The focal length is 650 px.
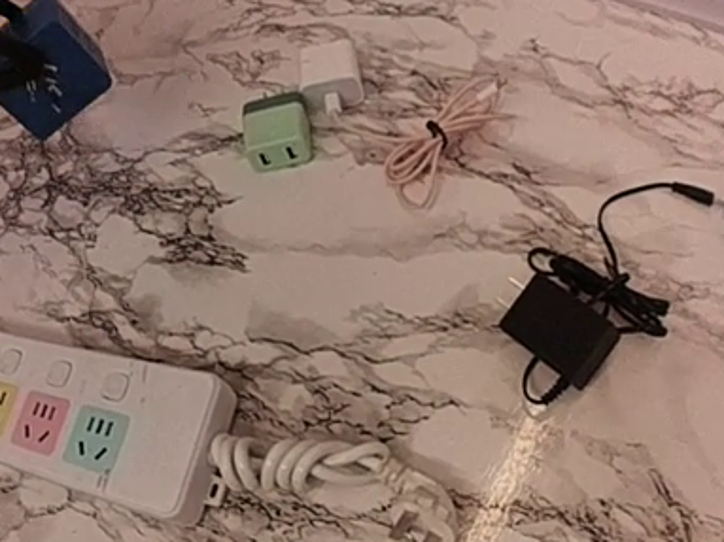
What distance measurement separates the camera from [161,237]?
16.42 inches

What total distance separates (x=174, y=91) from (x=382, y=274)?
249 millimetres

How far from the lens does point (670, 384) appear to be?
309mm

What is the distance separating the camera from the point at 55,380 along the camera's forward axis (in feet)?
1.114

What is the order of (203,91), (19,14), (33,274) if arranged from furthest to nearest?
(203,91) > (33,274) > (19,14)

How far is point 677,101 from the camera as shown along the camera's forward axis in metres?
0.399

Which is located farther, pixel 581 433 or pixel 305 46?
pixel 305 46

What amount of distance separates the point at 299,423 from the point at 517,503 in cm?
11.9

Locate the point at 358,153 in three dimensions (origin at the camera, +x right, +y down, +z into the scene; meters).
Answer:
(-0.002, -0.076, 0.421)

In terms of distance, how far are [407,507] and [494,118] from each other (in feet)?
0.805

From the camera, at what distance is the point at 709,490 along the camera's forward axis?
0.277m

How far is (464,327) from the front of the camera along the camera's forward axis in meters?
0.346

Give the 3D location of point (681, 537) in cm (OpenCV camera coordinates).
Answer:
(15.6, 12.3, 26.9)

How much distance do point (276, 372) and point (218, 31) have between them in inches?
12.72

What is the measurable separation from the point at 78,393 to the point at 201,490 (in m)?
0.091

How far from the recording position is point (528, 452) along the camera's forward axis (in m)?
0.305

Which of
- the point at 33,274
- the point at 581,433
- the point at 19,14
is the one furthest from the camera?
the point at 33,274

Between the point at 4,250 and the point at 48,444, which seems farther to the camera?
the point at 4,250

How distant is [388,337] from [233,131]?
0.201 meters

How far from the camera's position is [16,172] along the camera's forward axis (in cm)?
48.8

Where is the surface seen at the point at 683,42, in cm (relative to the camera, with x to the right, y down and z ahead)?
(23.9, -17.1, 42.6)

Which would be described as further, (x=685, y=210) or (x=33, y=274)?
(x=33, y=274)

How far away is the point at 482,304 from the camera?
35.0cm
